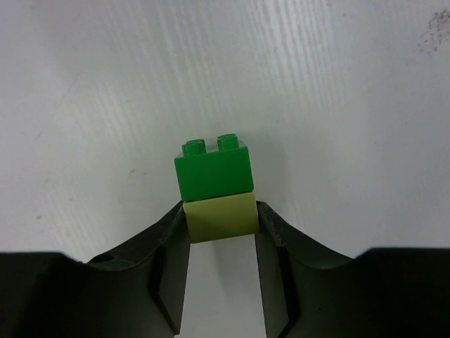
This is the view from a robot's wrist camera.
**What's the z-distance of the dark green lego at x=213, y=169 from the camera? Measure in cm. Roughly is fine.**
12 cm.

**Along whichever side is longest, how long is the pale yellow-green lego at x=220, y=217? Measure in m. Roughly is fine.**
I'd guess 0.03 m.

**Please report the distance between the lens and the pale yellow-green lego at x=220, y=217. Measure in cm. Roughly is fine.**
The pale yellow-green lego at x=220, y=217 sits about 12 cm away.

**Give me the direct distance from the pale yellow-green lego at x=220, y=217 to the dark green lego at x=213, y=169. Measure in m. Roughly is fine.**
It comes to 0.02 m.

